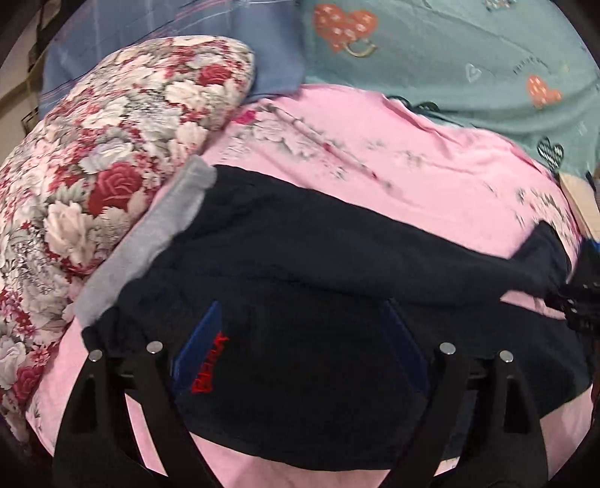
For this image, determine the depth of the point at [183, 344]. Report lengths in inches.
2.9 inches
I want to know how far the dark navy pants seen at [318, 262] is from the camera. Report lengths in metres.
0.185 metres
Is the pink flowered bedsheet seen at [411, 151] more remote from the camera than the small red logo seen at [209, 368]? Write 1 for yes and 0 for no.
1
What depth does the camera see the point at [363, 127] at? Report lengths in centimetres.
40.1 centimetres
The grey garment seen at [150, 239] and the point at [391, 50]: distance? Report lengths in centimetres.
60.9 centimetres
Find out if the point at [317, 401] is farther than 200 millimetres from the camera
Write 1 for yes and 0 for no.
0
